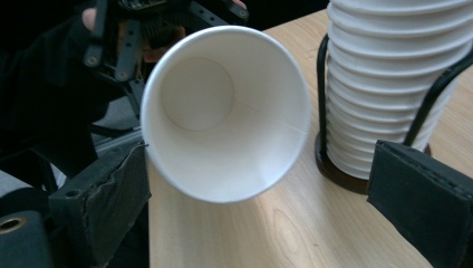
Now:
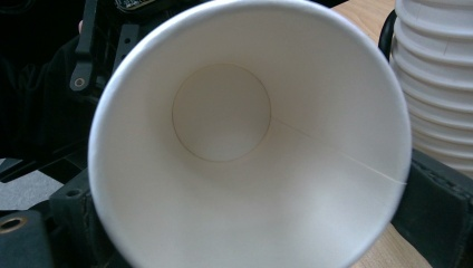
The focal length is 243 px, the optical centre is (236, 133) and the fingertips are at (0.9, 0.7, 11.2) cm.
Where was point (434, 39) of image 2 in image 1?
[349, 55]
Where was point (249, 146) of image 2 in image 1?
[218, 119]
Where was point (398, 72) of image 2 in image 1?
[331, 77]
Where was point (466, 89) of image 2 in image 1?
[369, 92]
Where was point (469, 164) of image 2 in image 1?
[372, 148]
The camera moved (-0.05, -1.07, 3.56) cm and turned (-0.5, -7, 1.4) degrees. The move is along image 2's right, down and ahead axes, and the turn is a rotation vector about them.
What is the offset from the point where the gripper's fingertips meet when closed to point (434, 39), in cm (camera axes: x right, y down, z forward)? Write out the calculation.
In image 1: (349, 55)
Lens distortion: small
Without the rotation = (349, 55) rotated by (0.5, 7, -1.4) degrees = (386, 44)
Shift in x = 386 - 434 = -48 px
Pixels from centre = 386 - 236 = 150 px
Depth = (focal length × move right - pixels from centre × move ahead) / shift = (243 × (-0.05) - 150 × 3.56) / (-48) = (-12.15 - 534) / (-48) = -546.15 / (-48) = 11.4 cm
Right of the camera = (x - centre x) × depth / focal length = (434 - 236) × 11.4 / 243 = 9.3 cm
Down from the camera = (y - centre y) × depth / focal length = (39 - 133) × 11.4 / 243 = -4.4 cm
From the fingertips = (right, down, depth) - fingertips = (9.3, -4.4, 11.4) - (0.9, 0.7, 11.2) = (8.4, -5.1, 0.2) cm
If I closed now, would that point be between the fingertips? no
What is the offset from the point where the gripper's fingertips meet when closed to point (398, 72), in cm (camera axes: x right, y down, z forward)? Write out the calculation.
In image 1: (331, 77)
Lens distortion: small
Without the rotation = (331, 77) rotated by (0.5, 7, -1.4) degrees = (366, 69)
Shift in x = 366 - 398 = -32 px
Pixels from centre = 366 - 236 = 130 px
Depth = (focal length × move right - pixels from centre × move ahead) / shift = (243 × (-0.05) - 130 × 3.56) / (-32) = (-12.15 - 462.8) / (-32) = -474.95 / (-32) = 14.8 cm
Right of the camera ≈ 10.0 cm
Down from the camera ≈ -3.8 cm
From the fingertips = (right, down, depth) - fingertips = (10.0, -3.8, 14.8) - (0.9, 0.7, 11.2) = (9.1, -4.5, 3.6) cm
If I closed now, would that point be between the fingertips? no
